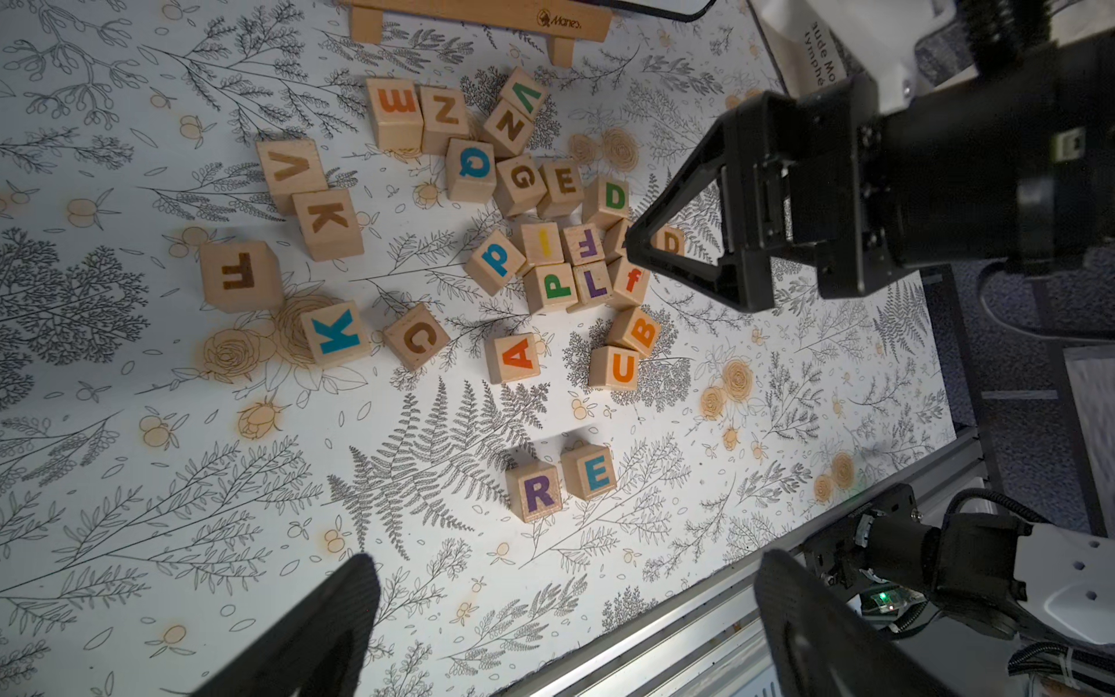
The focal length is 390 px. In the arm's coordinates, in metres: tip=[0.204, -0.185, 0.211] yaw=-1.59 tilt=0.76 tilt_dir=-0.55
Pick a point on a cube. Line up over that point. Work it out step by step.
Cube: at (416, 337)
Spot straight below the gripper: (440, 469)
Gap right in the picture ≈ -0.024 m
Gap up in the picture ≈ 0.080 m
Picture right, in the arm's axes = (cos(yaw), sin(yaw)) = (cos(-1.59), sin(-1.59)) = (-0.019, -1.000)
Picture up, in the arm's axes = (-sin(yaw), cos(yaw)) = (1.000, -0.019)
Move = gap right × picture right + gap up × picture up = -0.024 × (-0.019, -1.000) + 0.080 × (1.000, -0.019) = (0.080, 0.022) m
Target = tip + move = (0.204, -0.185) + (0.080, 0.022) = (0.284, -0.163) m
Length of the move = √(0.080² + 0.022²) = 0.083 m
Lined up to begin with (within 0.02 m)? 0.083 ≥ 0.02, so no
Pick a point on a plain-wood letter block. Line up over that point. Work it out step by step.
Plain-wood letter block: at (241, 279)
Spot straight below the gripper: (440, 469)
Gap right in the picture ≈ -0.113 m
Gap up in the picture ≈ 0.102 m
Picture right, in the arm's axes = (cos(yaw), sin(yaw)) = (cos(-1.59), sin(-1.59)) = (-0.019, -1.000)
Picture up, in the arm's axes = (-sin(yaw), cos(yaw)) = (1.000, -0.019)
Move = gap right × picture right + gap up × picture up = -0.113 × (-0.019, -1.000) + 0.102 × (1.000, -0.019) = (0.104, 0.111) m
Target = tip + move = (0.204, -0.185) + (0.104, 0.111) = (0.308, -0.074) m
Length of the move = √(0.104² + 0.111²) = 0.152 m
Lined up to begin with (within 0.02 m)? 0.152 ≥ 0.02, so no
